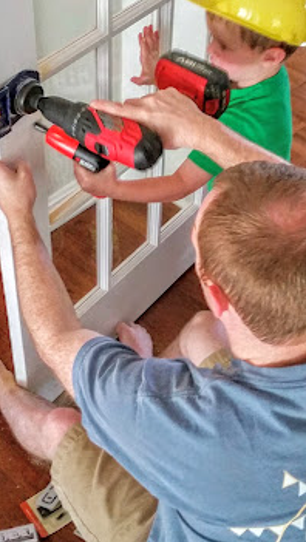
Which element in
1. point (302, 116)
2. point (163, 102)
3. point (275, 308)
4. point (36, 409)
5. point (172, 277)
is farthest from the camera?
point (302, 116)

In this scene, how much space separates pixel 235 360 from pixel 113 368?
154 mm

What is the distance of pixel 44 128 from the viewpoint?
4.13 feet

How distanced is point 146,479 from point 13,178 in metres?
0.49

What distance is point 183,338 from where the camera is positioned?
5.58 feet

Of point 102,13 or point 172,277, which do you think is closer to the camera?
point 102,13

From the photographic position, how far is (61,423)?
5.04ft

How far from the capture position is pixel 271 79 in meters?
1.48

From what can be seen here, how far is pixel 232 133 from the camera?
4.18 ft

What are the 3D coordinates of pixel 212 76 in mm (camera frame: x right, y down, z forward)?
(95, -312, 1345)

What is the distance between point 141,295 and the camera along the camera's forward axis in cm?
200

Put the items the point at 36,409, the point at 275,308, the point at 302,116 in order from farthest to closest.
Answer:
the point at 302,116, the point at 36,409, the point at 275,308

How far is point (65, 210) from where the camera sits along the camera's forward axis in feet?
5.16

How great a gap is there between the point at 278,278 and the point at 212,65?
23.8 inches

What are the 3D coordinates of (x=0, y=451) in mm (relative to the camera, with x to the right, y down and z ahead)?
(-311, 369, 1773)

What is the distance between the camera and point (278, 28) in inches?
54.8

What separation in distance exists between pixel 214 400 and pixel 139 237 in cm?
91

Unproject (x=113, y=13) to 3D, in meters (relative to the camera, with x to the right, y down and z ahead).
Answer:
(-0.07, -0.43, 1.40)

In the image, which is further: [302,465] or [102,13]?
[102,13]

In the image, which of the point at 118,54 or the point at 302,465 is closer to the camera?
the point at 302,465

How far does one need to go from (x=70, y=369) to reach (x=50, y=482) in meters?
0.67

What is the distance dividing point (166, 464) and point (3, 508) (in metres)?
0.80

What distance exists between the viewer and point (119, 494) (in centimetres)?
135
